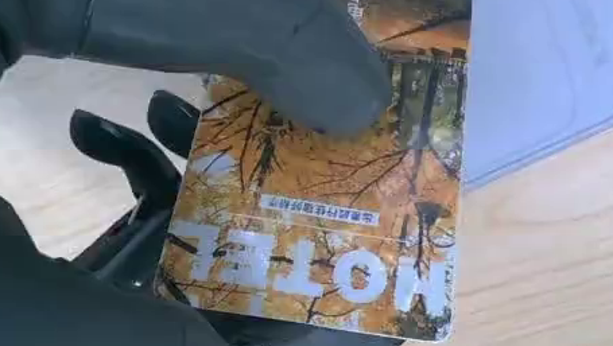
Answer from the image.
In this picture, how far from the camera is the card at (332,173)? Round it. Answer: The depth is 0.12 m.
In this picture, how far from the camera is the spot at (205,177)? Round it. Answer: The depth is 0.12 m.
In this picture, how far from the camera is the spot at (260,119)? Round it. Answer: The depth is 0.12 m.
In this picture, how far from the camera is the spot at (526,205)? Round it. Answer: The depth is 0.19 m.
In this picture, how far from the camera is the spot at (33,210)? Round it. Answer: The depth is 0.21 m.
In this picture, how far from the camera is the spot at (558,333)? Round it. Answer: The depth is 0.22 m.
